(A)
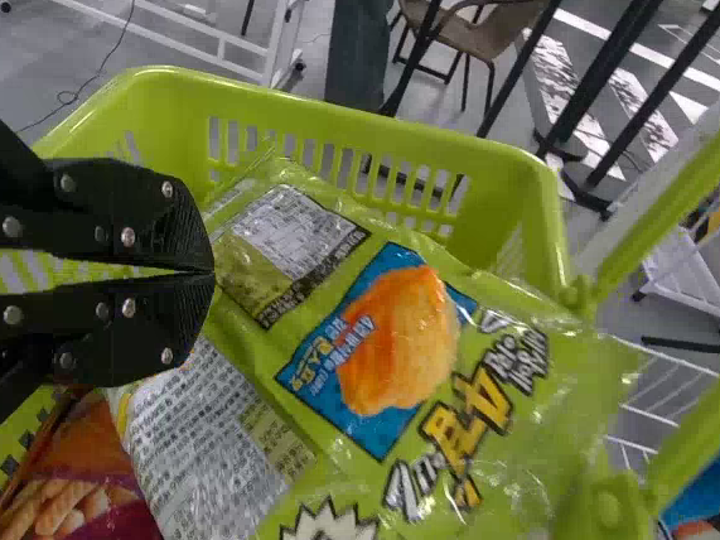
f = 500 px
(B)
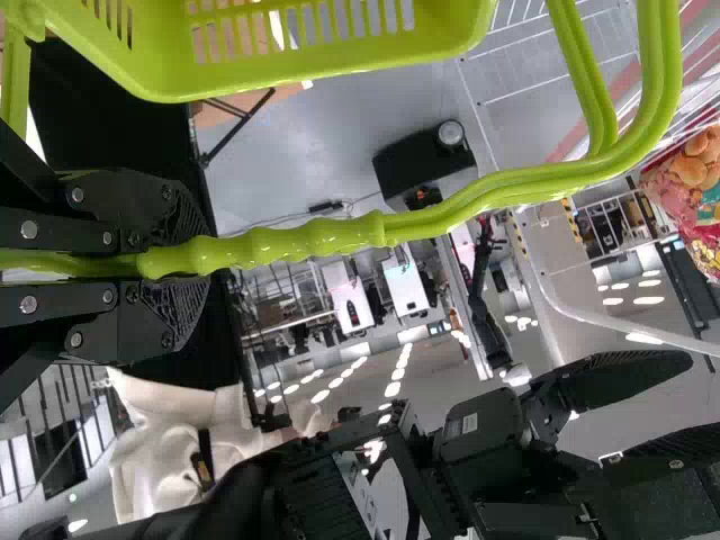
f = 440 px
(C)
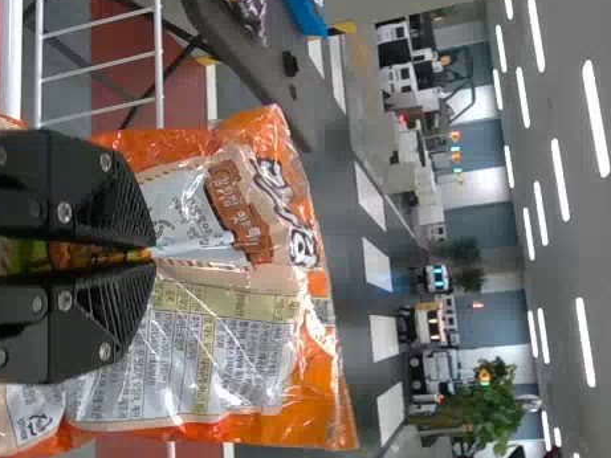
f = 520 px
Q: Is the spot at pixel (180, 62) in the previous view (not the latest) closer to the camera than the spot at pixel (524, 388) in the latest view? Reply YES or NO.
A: YES
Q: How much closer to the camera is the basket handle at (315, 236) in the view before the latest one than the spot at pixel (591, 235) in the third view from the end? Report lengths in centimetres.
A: 189.9
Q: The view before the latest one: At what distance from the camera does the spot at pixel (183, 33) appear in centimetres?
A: 29.4
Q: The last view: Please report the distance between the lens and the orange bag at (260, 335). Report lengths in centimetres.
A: 19.8
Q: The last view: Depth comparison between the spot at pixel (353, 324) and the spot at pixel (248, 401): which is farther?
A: spot at pixel (353, 324)
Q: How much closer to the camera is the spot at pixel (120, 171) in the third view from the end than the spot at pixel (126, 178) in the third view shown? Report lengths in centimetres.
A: 3.0
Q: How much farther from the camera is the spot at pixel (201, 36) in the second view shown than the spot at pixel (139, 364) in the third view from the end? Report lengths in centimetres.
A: 16.5
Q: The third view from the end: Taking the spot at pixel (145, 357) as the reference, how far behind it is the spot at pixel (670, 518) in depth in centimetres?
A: 18.0
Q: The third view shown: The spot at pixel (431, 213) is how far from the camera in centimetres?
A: 766.1
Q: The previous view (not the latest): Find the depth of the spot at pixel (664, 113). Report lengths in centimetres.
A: 14.1
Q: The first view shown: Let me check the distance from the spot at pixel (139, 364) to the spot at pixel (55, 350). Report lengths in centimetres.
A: 2.4
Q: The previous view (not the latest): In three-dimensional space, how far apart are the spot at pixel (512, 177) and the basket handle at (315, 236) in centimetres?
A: 7.2
